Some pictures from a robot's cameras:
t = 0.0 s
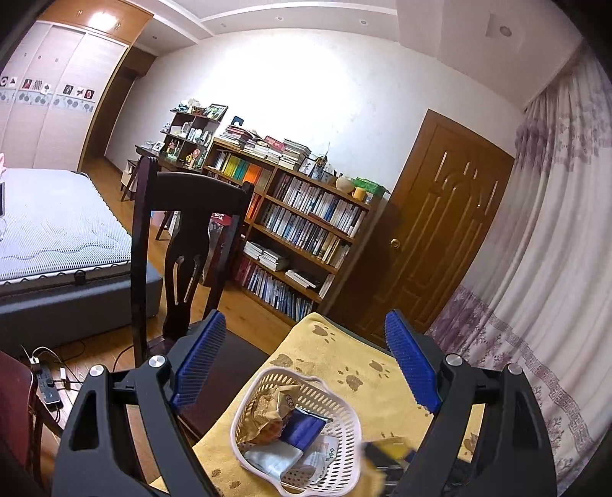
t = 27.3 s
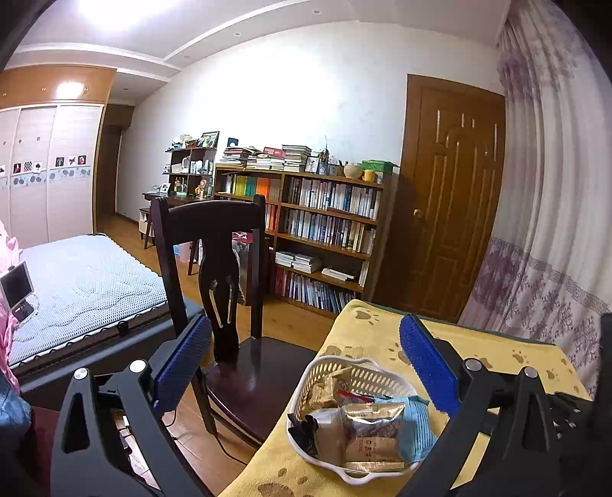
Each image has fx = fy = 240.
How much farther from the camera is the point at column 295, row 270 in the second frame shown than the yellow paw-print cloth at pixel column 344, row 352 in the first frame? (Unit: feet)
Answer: 4.7 feet
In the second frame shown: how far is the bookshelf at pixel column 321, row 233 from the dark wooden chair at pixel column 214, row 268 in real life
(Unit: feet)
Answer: Roughly 4.2 feet
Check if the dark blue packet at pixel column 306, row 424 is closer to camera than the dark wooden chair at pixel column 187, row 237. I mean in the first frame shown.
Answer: Yes
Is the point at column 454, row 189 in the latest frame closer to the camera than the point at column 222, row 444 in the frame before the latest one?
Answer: No
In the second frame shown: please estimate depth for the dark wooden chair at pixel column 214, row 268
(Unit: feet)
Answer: Roughly 2.1 feet
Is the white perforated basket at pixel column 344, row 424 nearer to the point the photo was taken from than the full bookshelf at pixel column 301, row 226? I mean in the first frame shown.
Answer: Yes
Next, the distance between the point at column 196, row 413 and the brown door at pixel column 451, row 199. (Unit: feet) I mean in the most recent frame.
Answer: Roughly 6.8 feet
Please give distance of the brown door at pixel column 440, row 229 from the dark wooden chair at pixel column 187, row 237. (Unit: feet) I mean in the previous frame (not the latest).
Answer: Roughly 5.6 feet
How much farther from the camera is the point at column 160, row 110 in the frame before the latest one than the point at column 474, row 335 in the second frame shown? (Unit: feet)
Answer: 7.4 feet
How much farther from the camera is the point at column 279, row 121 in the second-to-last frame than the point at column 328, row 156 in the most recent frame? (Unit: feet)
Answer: 1.0 feet
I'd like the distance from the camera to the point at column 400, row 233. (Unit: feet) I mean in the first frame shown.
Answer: Roughly 5.6 feet
